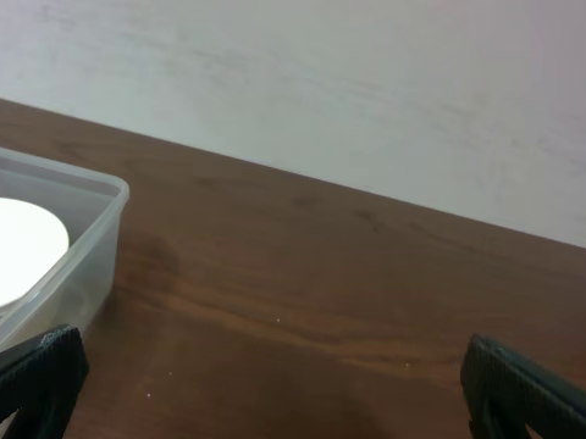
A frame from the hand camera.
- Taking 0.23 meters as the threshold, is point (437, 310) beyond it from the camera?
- yes
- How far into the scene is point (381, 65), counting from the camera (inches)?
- 20.7 inches
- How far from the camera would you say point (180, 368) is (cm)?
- 28.0 centimeters
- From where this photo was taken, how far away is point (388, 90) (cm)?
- 54.2 centimeters
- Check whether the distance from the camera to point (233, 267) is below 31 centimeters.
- no
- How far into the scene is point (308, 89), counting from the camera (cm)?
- 54.3 centimeters
